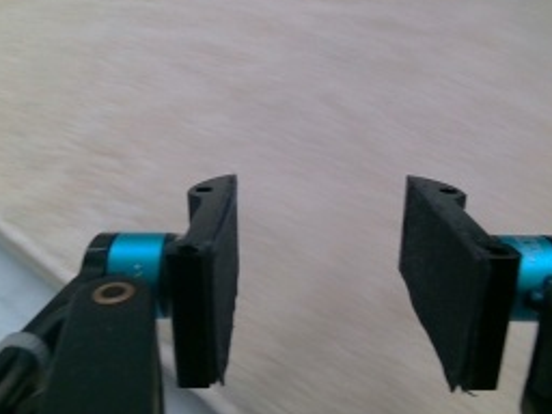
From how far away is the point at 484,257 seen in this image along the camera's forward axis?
7.3cm

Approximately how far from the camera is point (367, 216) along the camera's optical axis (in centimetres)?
18.5

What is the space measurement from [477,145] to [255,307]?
126 millimetres

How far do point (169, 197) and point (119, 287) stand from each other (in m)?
0.12

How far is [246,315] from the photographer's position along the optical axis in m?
0.16

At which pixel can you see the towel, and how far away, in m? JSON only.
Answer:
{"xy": [305, 95], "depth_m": 0.229}

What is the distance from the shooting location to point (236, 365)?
14.9 centimetres

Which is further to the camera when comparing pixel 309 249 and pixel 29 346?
pixel 309 249

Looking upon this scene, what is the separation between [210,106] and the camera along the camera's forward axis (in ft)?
0.73

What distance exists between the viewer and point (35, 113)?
0.716ft

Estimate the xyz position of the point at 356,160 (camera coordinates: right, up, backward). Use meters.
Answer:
(0.035, 0.020, -0.204)

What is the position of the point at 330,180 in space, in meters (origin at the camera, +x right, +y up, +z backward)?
(0.023, 0.011, -0.196)

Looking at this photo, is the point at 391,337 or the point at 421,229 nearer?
the point at 421,229

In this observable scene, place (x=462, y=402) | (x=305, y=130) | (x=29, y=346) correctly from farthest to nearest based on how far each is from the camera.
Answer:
1. (x=305, y=130)
2. (x=462, y=402)
3. (x=29, y=346)

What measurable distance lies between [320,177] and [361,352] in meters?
0.07

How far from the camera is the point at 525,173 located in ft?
0.66

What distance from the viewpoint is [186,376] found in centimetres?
7.8

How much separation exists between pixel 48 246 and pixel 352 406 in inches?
4.81
